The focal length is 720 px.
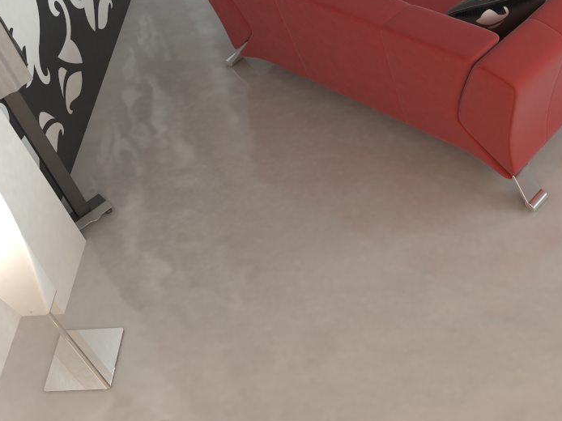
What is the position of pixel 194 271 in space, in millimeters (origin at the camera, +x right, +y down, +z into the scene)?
(-371, 264, 3094)

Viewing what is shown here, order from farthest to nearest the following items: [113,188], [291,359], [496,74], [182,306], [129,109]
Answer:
1. [129,109]
2. [113,188]
3. [182,306]
4. [291,359]
5. [496,74]

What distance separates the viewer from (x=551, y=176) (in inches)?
120

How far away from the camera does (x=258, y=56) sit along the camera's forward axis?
3.73 metres

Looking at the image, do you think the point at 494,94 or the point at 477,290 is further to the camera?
the point at 477,290

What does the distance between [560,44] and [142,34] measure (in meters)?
2.63

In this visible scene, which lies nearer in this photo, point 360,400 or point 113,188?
point 360,400

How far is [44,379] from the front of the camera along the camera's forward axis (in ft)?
9.44

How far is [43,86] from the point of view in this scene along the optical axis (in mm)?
3498

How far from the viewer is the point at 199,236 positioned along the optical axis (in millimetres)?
3221

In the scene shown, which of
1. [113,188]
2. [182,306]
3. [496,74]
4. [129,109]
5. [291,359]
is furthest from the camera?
[129,109]

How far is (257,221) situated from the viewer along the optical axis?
127 inches

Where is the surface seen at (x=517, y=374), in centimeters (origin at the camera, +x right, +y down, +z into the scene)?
(84, 58, 249)

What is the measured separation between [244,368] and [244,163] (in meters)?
1.13

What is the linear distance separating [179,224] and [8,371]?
95 cm

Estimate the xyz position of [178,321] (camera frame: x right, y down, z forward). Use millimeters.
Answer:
(-419, 453, 2936)

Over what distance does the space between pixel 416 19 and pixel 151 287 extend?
1.54 meters

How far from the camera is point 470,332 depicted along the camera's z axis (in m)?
2.63

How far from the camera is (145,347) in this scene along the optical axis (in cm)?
288

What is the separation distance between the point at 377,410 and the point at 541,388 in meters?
0.57

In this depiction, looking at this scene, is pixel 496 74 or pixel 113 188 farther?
pixel 113 188

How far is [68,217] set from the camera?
320 cm

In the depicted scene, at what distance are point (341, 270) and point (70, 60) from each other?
1.88 m
